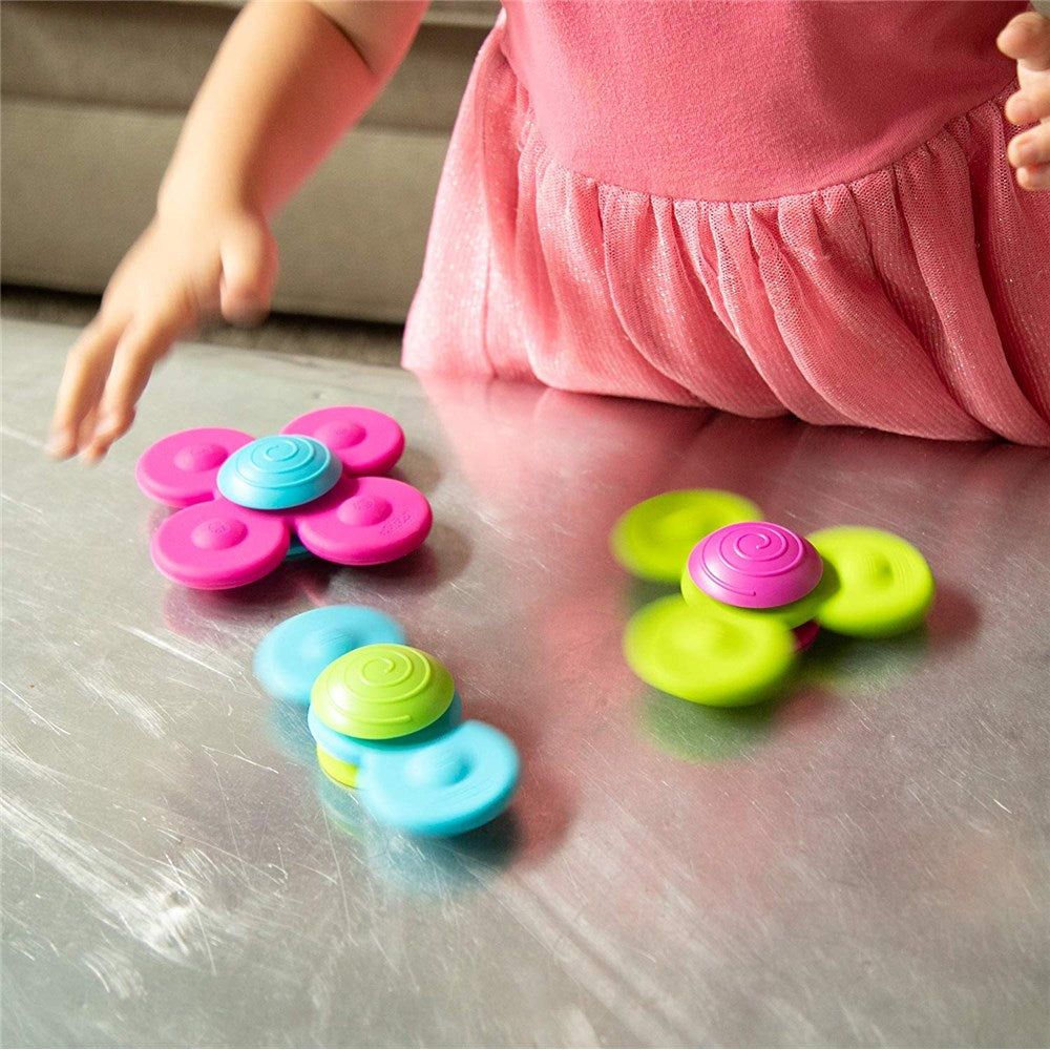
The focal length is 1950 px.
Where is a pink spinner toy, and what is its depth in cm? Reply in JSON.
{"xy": [280, 498], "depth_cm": 68.2}
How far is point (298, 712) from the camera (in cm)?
62.5
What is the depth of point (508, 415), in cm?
77.8
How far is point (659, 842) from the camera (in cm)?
57.7
